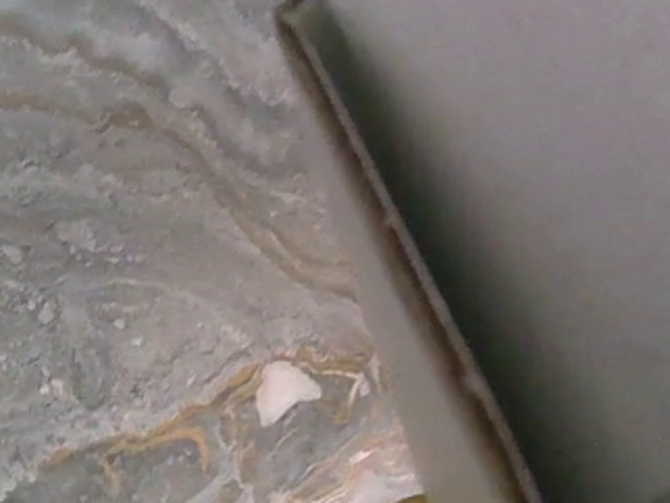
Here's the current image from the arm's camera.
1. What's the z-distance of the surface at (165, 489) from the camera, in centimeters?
23.5 cm
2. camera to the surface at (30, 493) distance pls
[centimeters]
21.7 cm
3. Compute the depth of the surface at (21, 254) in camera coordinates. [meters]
0.214 m
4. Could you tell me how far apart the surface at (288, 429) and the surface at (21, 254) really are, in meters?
0.092 m
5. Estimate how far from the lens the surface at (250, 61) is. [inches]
9.7 in
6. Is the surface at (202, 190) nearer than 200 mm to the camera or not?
no
